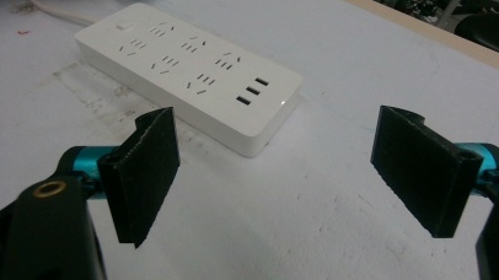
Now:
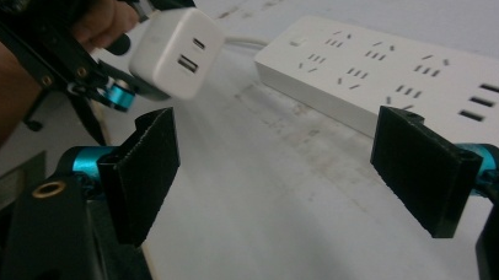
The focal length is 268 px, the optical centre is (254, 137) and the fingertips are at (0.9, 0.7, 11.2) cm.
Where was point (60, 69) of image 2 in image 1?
out of view
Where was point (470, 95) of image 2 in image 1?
[247, 85]
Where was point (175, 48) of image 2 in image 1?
out of view
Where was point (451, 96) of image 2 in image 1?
[234, 85]
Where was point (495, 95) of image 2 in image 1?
[262, 86]
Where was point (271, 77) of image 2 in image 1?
[93, 58]
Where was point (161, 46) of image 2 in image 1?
out of view
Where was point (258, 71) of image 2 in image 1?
[81, 50]
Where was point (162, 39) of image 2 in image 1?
out of view
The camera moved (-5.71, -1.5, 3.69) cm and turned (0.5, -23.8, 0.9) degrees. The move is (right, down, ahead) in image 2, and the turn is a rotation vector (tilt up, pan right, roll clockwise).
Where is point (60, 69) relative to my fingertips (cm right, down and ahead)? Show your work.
In image 1: out of view, so can't triangulate
Depth by eye ≈ 15.9 cm
Right of the camera = (x - centre x) * depth / focal length = (60 - 254) * 15.9 / 268 = -11.5 cm
Down from the camera = (y - centre y) * depth / focal length = (69 - 137) * 15.9 / 268 = -4.0 cm
From the fingertips = (right, down, depth) - fingertips = (-11.5, -4.0, 15.9) - (0.9, 0.7, 11.2) = (-12.4, -4.7, 4.7) cm
Between the fingers? no
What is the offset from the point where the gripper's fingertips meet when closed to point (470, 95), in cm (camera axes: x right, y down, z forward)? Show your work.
In image 1: (247, 85)
Lens distortion: small
With the camera's turn undone = (247, 85) rotated by (-0.5, 23.8, -0.9) degrees = (363, 83)
Shift in x = 363 - 470 = -107 px
Pixels from centre = 363 - 254 = 109 px
Depth = (focal length * move right - pixels from centre * move ahead) / shift = (268 * (-5.71) - 109 * 3.69) / (-107) = (-1530.28 - 402.21) / (-107) = -1932.49 / (-107) = 18.1 cm
Right of the camera ≈ 14.8 cm
Down from the camera ≈ -2.9 cm
From the fingertips = (right, down, depth) - fingertips = (14.8, -2.9, 18.1) - (0.9, 0.7, 11.2) = (13.9, -3.6, 6.9) cm
Between the fingers? no
